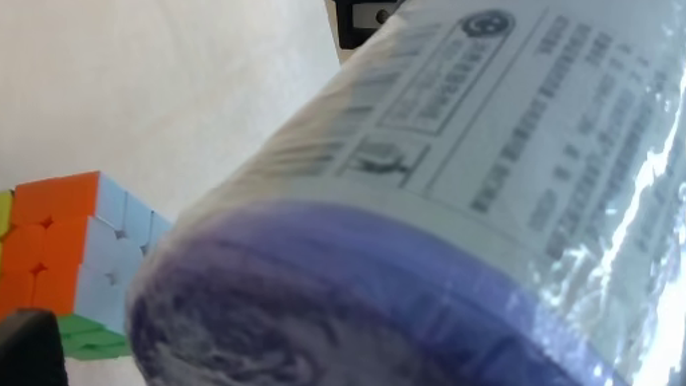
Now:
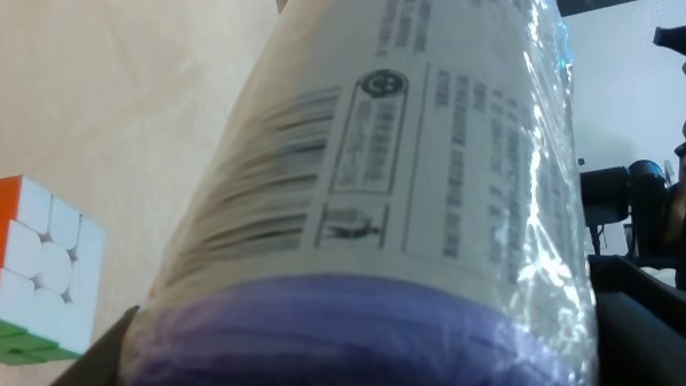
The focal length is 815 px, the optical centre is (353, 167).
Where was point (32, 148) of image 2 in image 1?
[98, 143]
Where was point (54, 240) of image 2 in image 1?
[128, 236]
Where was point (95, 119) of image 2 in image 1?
[156, 115]
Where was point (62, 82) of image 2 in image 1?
[124, 78]
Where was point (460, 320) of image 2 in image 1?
moved
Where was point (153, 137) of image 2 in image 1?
[209, 133]
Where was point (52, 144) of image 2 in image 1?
[116, 139]
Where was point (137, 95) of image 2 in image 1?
[194, 91]
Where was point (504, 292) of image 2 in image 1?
moved
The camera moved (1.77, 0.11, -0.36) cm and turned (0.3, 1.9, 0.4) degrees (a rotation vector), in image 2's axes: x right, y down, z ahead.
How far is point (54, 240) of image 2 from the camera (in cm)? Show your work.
Same point in image 1: (128, 236)
Lens distortion: small
With the camera's turn undone = (128, 236) rotated by (-0.3, -1.9, -0.4) degrees = (99, 243)
Disparity in x = 99 − 54 = 45 px
Pixels from centre = 99 − 353 = -254 px
Depth = (focal length × move right − pixels from centre × move ahead) / disparity = (815 × 1.77 − (-254) × (-0.36)) / 45 = (1442.55 − 91.44) / 45 = 1351.11 / 45 = 30.0 cm
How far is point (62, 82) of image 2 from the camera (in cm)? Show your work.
Same point in image 1: (124, 78)
Lens distortion: small
With the camera's turn undone = (124, 78) rotated by (-0.3, -1.9, -0.4) degrees = (94, 83)
Disparity in x = 94 − 62 = 32 px
Pixels from centre = 94 − 353 = -259 px
Depth = (focal length × move right − pixels from centre × move ahead) / disparity = (815 × 1.77 − (-259) × (-0.36)) / 32 = (1442.55 − 93.24) / 32 = 1349.31 / 32 = 42.2 cm
